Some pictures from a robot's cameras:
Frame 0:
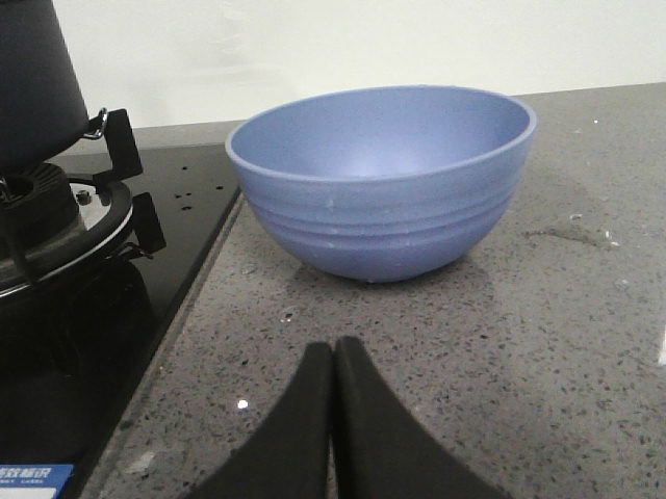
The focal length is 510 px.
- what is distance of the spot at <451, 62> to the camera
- roughly 54.6 cm
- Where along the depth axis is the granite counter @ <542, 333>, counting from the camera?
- roughly 21.7 cm
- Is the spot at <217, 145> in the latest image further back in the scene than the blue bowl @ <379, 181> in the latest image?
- yep
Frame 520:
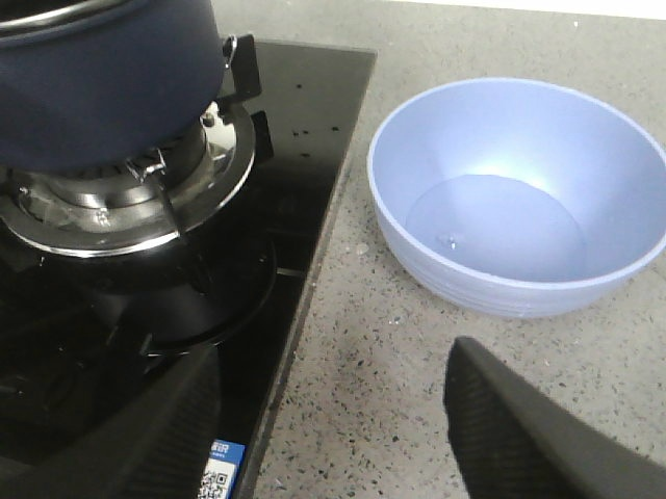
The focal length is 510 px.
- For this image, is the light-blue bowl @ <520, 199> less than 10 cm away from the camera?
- nope
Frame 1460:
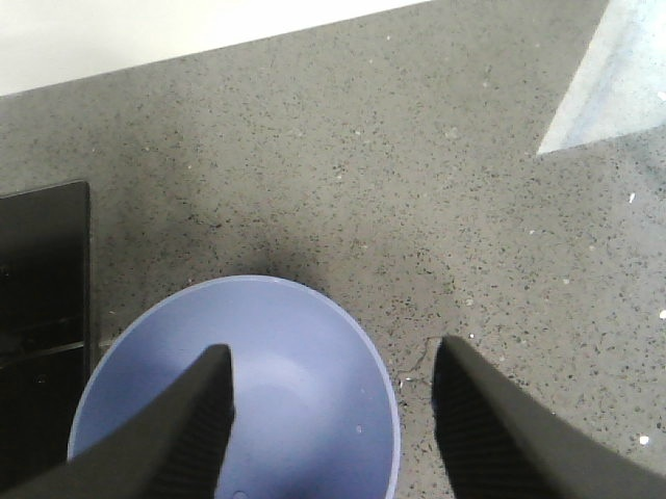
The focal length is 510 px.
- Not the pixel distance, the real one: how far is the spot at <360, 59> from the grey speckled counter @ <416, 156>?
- roughly 10.8 cm
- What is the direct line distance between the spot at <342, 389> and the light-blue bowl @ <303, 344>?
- roughly 3.5 cm
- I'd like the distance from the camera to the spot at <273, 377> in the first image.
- roughly 20.8 cm
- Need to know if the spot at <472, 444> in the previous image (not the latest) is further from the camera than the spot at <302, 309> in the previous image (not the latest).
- nope
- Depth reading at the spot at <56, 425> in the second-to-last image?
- roughly 24.9 cm
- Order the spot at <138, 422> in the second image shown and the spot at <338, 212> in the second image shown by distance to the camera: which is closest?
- the spot at <138, 422> in the second image shown
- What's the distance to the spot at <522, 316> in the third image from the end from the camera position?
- roughly 22.7 cm
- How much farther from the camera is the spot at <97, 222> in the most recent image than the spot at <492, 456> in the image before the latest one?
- 28.6 cm
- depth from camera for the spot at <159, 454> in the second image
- roughly 7.7 cm
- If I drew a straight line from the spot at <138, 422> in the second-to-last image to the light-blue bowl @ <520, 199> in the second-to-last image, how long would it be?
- roughly 29.1 cm
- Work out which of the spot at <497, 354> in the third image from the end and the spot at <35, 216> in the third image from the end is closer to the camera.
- the spot at <497, 354> in the third image from the end
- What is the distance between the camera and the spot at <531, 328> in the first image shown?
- roughly 22.0 cm
